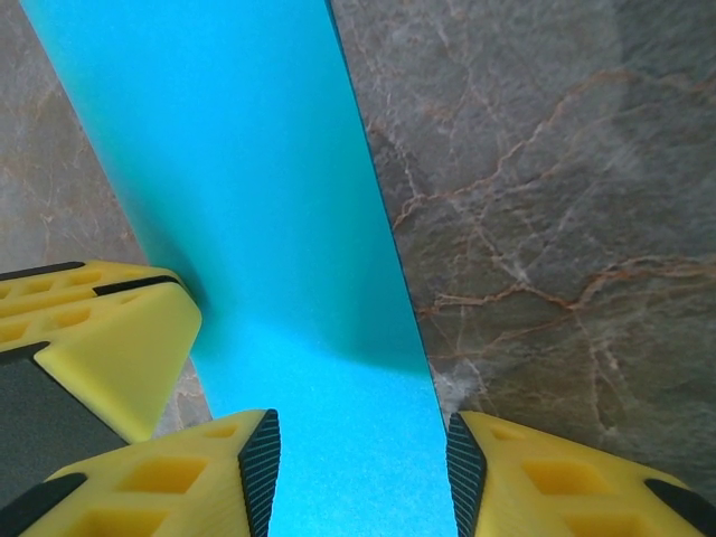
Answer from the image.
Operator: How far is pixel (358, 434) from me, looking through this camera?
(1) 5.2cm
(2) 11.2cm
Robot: 2
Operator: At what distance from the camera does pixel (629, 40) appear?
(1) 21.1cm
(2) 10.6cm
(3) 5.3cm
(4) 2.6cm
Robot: 3
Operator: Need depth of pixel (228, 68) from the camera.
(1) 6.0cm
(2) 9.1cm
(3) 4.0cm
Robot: 2
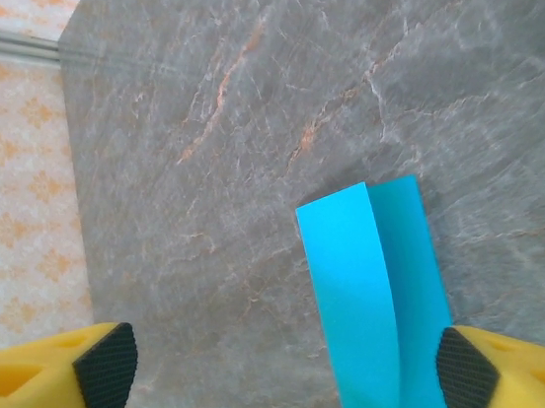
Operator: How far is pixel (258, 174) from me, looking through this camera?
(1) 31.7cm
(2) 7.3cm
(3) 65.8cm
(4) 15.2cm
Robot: 1
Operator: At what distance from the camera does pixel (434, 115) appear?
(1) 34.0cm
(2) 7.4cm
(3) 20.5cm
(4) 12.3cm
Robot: 3
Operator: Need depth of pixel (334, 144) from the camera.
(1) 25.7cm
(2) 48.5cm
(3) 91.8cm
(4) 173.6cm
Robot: 1
